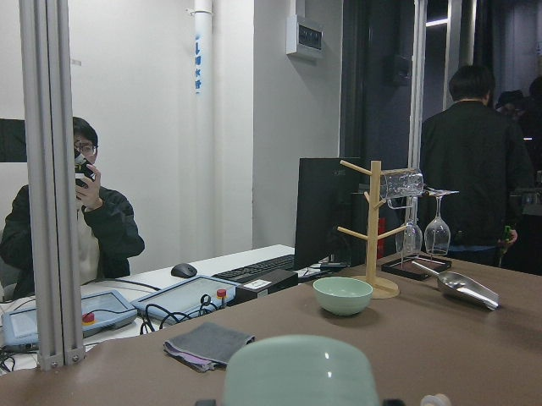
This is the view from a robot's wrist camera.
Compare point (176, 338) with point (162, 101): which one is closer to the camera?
point (176, 338)
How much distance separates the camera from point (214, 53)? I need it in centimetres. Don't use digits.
two hundred sixty-eight centimetres
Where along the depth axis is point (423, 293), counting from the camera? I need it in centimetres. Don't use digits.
one hundred two centimetres
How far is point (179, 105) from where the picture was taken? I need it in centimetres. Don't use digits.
two hundred eighty-two centimetres
